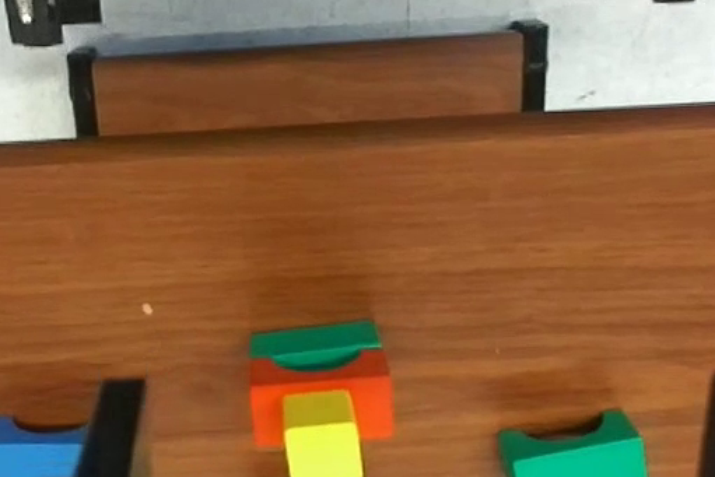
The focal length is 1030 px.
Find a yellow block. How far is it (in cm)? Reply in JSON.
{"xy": [325, 442], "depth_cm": 40.7}
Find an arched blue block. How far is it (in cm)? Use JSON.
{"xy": [27, 455], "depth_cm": 48.1}
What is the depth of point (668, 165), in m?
0.454
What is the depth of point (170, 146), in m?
0.462
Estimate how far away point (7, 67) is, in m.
1.205
